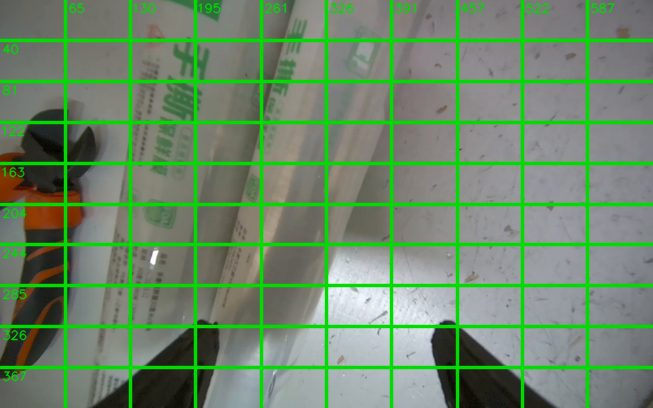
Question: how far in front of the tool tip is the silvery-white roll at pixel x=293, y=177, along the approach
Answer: 0.6 inches

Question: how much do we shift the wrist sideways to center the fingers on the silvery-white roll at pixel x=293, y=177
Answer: left 0.5 inches

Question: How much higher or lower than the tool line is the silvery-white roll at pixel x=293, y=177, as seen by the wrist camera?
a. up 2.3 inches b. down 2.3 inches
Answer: a. up 2.3 inches

